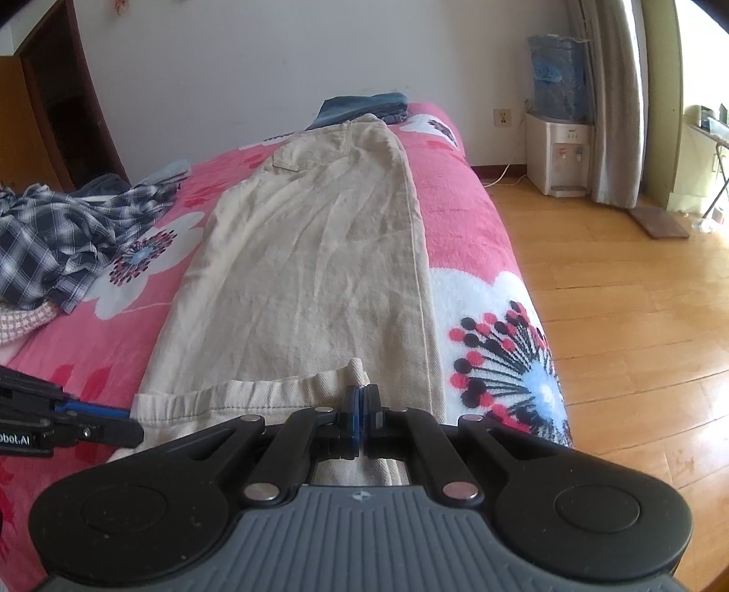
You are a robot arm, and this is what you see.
The surface at (221, 146) closer than 300 centimetres to the lens? Write 1 for yes and 0 for no.
1
Which has the larger distance to the camera, the surface at (238, 372) or the surface at (443, 459)?
The surface at (238, 372), I'd say.
What is the depth separation between the surface at (484, 410) and the surface at (334, 290), the farther of the two (cm)?
7.6 centimetres farther.
